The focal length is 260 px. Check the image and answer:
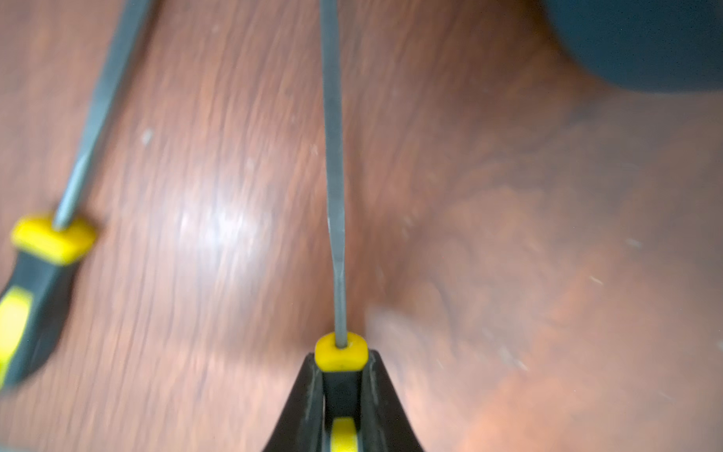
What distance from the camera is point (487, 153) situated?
0.300 feet

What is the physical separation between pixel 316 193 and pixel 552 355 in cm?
12.2

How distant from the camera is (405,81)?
3.21 inches

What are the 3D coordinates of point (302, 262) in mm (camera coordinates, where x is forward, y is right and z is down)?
(94, -21, 12)

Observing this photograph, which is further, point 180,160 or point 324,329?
point 324,329

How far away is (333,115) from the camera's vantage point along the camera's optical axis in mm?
82

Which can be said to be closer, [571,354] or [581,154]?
[581,154]

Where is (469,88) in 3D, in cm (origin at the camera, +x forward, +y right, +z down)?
(8.4, 3.4, -4.0)

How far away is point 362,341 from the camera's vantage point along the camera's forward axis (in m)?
0.092

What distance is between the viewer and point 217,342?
0.098 m

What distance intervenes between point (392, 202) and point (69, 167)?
3.98 inches

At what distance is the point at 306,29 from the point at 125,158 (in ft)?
0.216

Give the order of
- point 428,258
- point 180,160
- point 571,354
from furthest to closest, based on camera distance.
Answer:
point 571,354
point 428,258
point 180,160

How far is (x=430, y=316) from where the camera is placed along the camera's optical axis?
0.107 meters

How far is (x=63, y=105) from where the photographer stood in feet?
0.232

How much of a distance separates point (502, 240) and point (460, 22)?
69 millimetres

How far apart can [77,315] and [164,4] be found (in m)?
0.099

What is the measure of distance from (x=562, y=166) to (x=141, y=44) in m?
0.137

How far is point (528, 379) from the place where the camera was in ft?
0.405

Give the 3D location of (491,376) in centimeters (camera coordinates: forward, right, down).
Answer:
(12.0, 5.7, 6.1)

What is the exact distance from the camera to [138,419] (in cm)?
10.3

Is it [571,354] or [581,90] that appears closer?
[581,90]

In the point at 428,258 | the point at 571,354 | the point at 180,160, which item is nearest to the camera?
the point at 180,160
